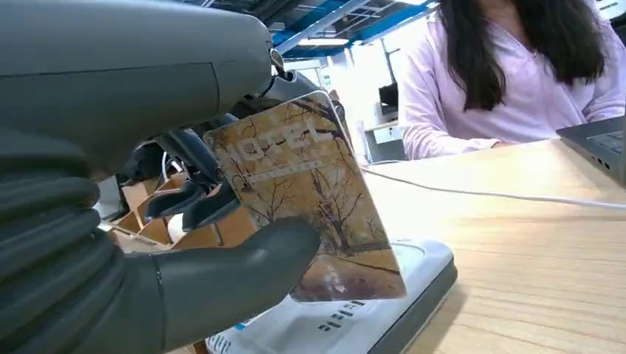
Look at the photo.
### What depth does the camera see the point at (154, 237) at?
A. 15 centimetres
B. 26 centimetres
B

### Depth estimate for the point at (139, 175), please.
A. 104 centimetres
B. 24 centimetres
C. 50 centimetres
A

